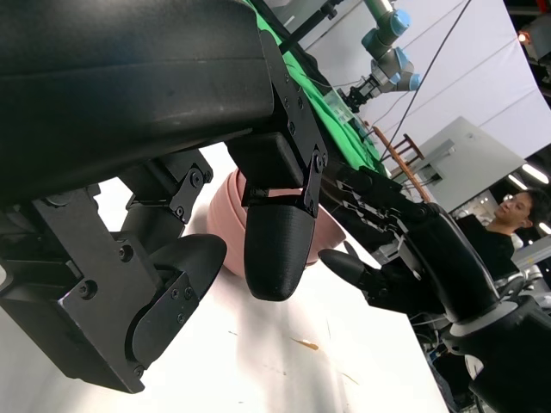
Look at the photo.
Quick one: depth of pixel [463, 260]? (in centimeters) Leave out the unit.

23.0

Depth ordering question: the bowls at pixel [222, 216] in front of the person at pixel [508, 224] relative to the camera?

Yes

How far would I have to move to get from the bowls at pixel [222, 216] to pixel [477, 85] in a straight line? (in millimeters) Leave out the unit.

2513

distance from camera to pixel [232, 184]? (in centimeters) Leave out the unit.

30.2

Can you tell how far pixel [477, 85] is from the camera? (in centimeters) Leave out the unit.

224.7

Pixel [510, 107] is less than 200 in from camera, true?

Yes

